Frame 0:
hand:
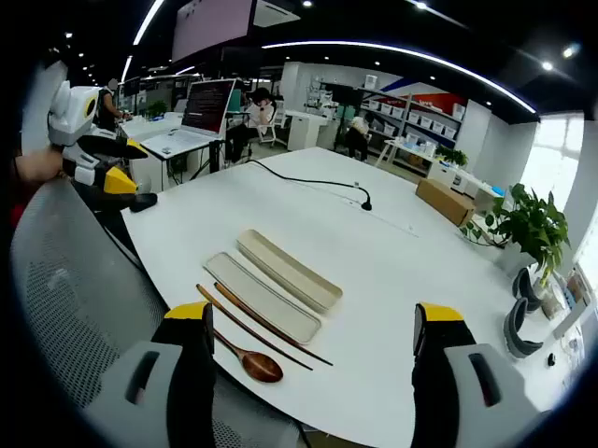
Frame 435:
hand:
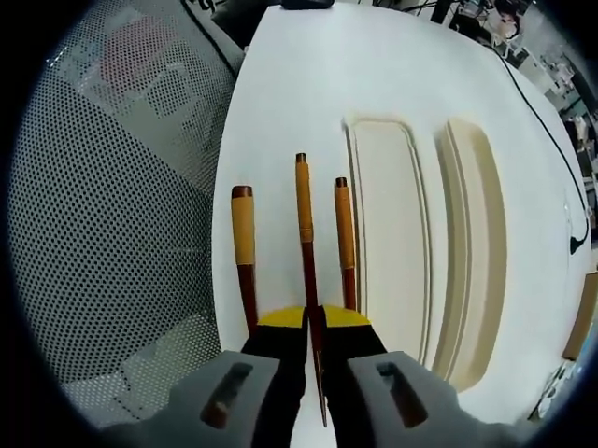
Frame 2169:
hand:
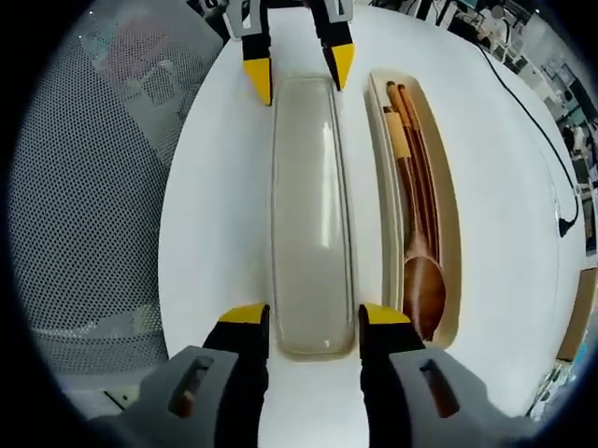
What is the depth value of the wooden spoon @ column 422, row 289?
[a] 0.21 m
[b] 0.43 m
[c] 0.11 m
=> [c] 0.11 m
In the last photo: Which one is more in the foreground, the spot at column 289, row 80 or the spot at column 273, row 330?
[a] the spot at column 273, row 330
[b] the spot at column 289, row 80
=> [a] the spot at column 273, row 330
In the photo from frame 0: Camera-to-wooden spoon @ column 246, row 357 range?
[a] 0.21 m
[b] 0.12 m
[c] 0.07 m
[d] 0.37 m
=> [a] 0.21 m
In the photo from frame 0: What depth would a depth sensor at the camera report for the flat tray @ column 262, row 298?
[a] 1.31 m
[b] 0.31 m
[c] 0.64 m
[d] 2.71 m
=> [b] 0.31 m
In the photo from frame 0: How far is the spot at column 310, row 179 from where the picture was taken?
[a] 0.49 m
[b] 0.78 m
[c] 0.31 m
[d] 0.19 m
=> [b] 0.78 m
